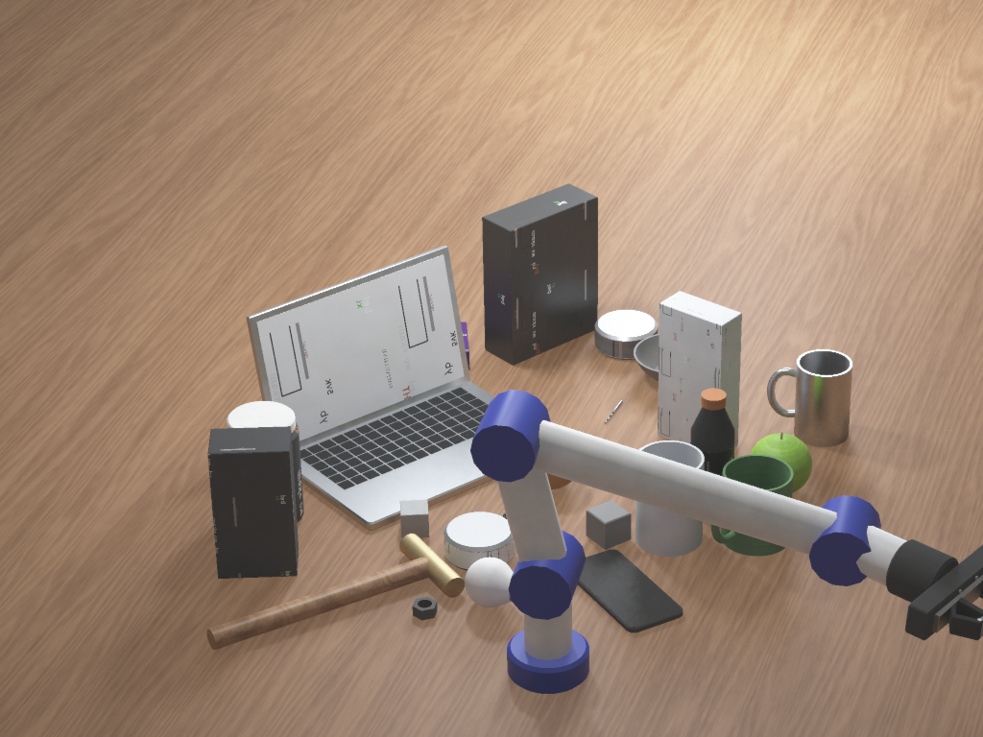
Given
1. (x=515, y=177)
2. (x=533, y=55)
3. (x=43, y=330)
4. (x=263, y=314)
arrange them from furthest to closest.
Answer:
(x=533, y=55)
(x=515, y=177)
(x=43, y=330)
(x=263, y=314)

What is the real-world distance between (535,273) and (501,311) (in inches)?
2.70

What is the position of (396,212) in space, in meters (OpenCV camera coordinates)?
(-0.142, -0.233, 3.998)

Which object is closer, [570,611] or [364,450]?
[570,611]

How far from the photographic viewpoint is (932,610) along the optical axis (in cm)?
278.4

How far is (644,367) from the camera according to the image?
350.6 cm

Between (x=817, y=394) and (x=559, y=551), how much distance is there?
0.60 m

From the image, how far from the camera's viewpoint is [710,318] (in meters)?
3.29

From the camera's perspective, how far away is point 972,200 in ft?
13.12

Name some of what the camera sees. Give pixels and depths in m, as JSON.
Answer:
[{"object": "box", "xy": [696, 362], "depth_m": 3.323}, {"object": "phone", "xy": [627, 592], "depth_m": 3.096}]

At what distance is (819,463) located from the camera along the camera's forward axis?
3.35 m

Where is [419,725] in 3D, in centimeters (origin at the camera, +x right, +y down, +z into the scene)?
(-7.8, 38.7, 289.7)

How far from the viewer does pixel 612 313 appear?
143.08 inches

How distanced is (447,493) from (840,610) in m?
0.52

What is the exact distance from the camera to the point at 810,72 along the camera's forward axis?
14.529ft

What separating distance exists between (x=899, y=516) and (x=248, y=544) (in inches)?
31.03

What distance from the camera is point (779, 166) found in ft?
13.49

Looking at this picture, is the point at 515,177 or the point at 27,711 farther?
the point at 515,177
